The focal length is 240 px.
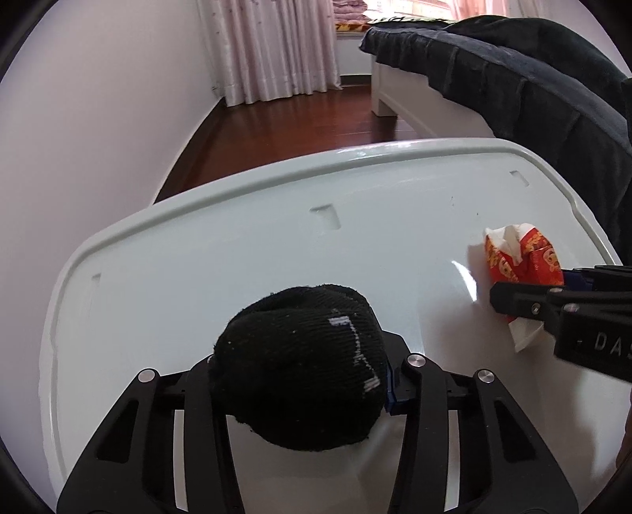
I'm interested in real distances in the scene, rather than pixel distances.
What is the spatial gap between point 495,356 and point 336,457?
0.103m

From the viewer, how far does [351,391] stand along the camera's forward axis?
0.059 m

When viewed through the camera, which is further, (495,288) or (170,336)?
(170,336)

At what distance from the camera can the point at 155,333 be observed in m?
0.131

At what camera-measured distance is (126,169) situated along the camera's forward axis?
21.28 inches

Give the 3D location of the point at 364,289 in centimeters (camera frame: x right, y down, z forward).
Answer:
(2.7, 1.9, 14.0)

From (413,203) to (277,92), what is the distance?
5.501ft

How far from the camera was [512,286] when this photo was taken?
96 millimetres

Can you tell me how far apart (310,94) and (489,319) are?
1.823 meters

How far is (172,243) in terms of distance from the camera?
178 millimetres

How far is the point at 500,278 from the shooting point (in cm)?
11.3

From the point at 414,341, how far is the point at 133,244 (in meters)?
0.245

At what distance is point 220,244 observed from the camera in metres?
0.171

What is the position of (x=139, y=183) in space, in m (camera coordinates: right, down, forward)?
(-0.589, -0.242, 0.611)

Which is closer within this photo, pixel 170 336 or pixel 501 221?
pixel 170 336

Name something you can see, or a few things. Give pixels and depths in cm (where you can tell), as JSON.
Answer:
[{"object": "wrapper", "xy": [521, 265], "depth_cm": 9.9}, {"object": "dark blue cover", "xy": [513, 79]}, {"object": "white table", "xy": [237, 253], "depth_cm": 16.4}, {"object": "white wall", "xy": [98, 119]}, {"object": "balled black sock", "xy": [304, 363], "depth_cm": 6.2}]

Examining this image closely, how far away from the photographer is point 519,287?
0.301ft
